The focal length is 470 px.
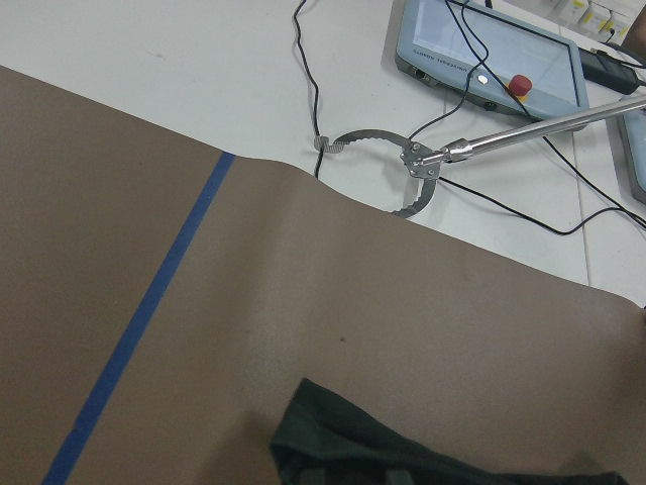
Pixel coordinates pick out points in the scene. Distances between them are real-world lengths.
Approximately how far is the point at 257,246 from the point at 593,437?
0.854 feet

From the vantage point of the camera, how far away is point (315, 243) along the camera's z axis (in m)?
0.338

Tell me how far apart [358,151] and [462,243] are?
22.7 cm

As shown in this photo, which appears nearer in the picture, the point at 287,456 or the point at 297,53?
the point at 287,456

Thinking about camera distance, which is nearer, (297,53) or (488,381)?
(488,381)

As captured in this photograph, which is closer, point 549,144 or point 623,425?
point 623,425

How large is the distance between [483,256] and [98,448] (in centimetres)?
29.4

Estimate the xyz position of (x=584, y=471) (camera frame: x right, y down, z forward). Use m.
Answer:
(0.167, 0.145, 0.299)

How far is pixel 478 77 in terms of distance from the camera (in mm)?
656

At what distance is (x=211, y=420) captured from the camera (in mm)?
257

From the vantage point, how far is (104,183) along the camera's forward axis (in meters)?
0.319

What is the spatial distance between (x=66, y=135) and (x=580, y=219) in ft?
1.902

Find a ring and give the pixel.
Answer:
(427, 176)

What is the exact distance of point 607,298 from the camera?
1.255 ft

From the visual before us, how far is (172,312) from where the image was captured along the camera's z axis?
0.283 m

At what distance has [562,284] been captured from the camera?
38.0cm

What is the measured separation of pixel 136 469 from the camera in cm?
23.6

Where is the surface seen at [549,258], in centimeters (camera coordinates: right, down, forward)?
(26.4, 1.5, 54.9)
